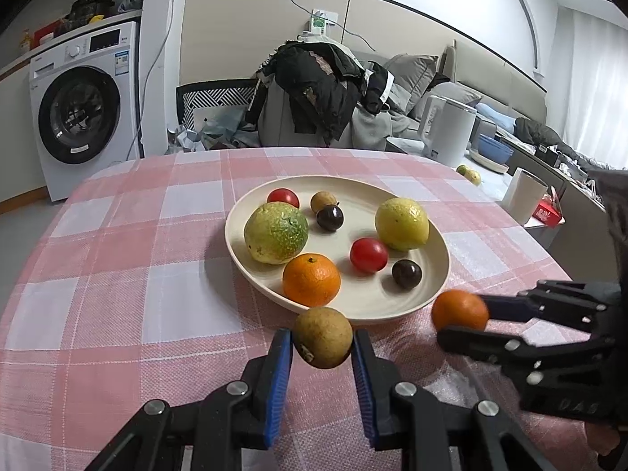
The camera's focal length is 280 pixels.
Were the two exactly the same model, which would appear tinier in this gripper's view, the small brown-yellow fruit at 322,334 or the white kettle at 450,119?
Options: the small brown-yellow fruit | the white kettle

the white kettle

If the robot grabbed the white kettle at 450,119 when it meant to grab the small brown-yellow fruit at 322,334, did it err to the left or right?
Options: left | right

right

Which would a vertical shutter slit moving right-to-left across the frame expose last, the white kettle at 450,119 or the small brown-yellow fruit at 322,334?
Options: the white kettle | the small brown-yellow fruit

the small brown-yellow fruit

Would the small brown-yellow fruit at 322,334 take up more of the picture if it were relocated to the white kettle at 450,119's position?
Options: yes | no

no

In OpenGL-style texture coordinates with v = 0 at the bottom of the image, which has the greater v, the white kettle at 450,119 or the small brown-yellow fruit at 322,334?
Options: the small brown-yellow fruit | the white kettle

the white kettle

